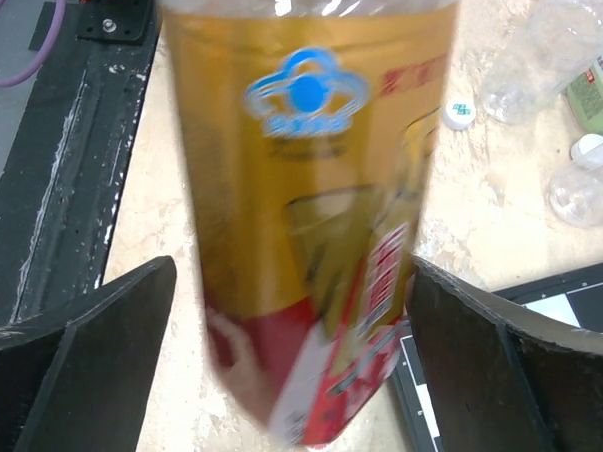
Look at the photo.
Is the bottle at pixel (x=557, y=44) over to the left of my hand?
Nope.

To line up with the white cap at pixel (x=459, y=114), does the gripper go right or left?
Right.

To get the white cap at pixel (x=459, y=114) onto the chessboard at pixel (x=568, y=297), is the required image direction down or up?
Down.

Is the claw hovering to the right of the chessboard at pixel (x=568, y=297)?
Nope.

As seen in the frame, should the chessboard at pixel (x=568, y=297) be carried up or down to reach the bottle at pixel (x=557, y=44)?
Up.

